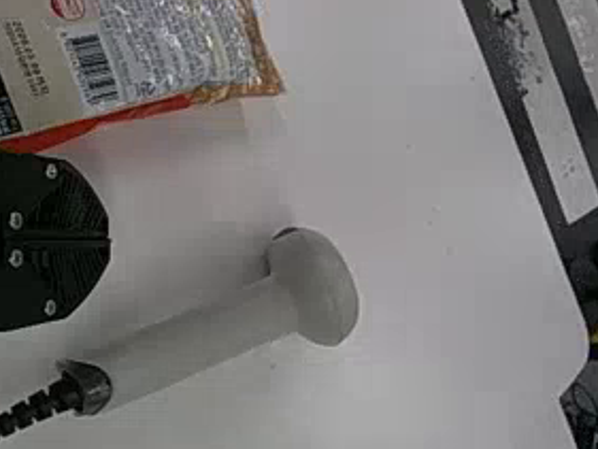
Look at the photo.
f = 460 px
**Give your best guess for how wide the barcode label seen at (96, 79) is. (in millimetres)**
18 millimetres

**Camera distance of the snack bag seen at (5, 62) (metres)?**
0.204 metres

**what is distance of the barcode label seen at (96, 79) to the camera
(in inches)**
8.9 inches

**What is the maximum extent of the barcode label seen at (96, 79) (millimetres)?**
35 millimetres

